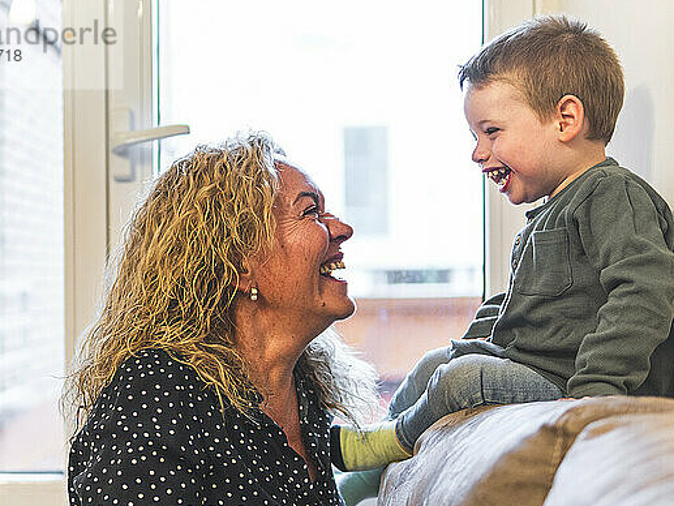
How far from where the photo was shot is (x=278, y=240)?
1.43m

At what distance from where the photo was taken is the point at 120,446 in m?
1.15

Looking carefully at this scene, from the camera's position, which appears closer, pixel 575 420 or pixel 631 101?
pixel 575 420

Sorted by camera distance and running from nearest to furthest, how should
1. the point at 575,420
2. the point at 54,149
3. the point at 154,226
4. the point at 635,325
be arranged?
the point at 575,420, the point at 635,325, the point at 154,226, the point at 54,149

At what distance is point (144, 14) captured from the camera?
199 centimetres

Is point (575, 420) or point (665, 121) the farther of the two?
point (665, 121)

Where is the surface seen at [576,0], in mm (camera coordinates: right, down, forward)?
(474, -499, 1818)

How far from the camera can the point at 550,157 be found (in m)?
1.40

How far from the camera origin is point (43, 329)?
2028mm

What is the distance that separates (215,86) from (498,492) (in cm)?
138

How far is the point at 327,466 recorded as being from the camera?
1.52 meters

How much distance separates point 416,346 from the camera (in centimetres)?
201

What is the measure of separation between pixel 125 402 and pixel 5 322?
95cm

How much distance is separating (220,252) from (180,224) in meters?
0.07

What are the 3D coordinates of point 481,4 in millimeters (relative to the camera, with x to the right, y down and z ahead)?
(316, -543, 2003)

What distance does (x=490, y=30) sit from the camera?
1.97m

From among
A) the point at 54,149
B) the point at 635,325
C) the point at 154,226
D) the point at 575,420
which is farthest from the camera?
the point at 54,149

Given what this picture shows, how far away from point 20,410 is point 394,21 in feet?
3.94

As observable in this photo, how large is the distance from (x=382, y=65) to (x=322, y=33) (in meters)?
0.15

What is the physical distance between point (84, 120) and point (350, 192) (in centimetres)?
60

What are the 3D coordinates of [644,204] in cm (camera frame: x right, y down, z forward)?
(42, -7, 127)

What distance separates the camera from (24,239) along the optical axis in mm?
2017

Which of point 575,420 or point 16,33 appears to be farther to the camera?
point 16,33
